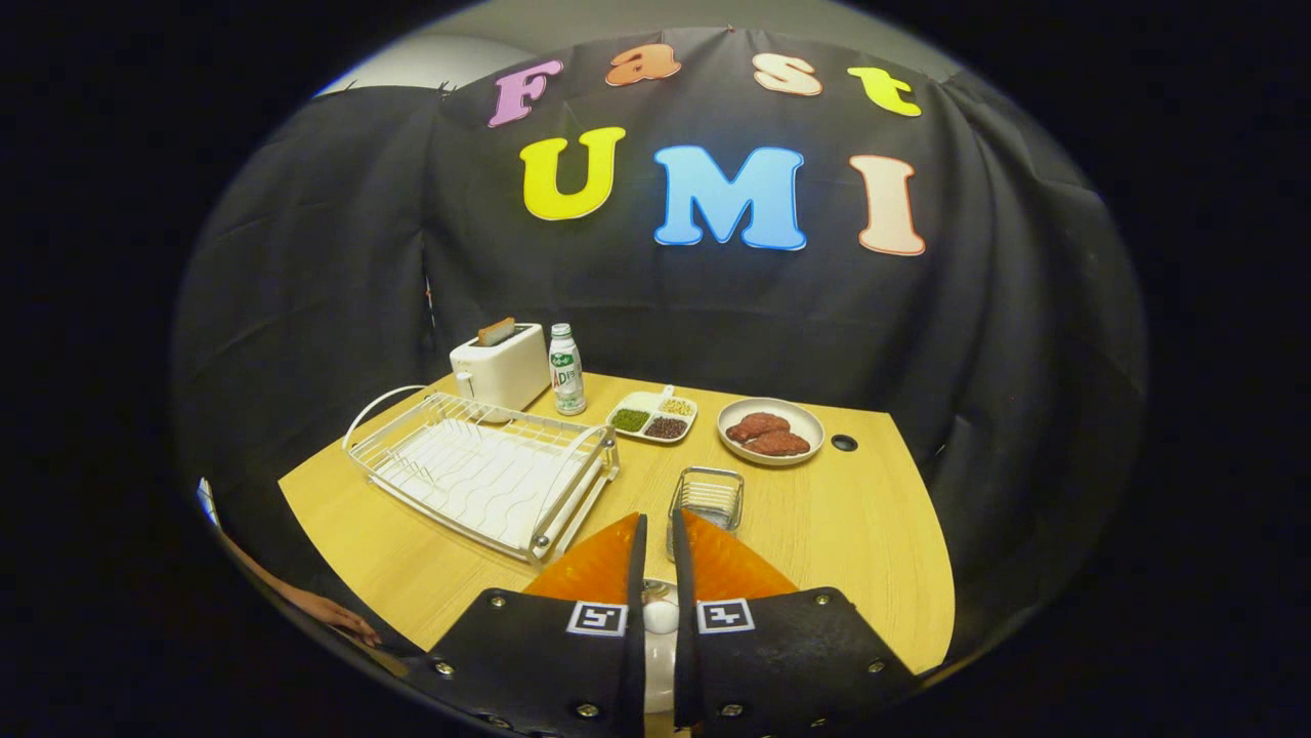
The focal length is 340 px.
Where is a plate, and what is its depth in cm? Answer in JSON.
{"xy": [643, 401], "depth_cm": 67.2}
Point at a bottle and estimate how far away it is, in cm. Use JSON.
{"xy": [566, 362], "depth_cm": 59.1}
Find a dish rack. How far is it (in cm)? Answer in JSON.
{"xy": [503, 478], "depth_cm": 43.9}
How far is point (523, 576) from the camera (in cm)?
29.3
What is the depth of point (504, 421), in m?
0.589
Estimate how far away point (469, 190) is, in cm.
68.3
